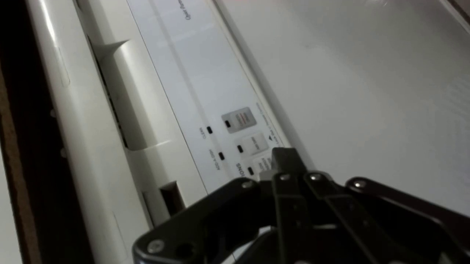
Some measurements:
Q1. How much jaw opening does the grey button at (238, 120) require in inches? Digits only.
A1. 0.7

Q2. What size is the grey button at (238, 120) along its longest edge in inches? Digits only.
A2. 1.0

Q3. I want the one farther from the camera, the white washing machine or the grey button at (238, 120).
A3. white washing machine

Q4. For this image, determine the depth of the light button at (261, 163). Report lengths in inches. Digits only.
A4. 7.8

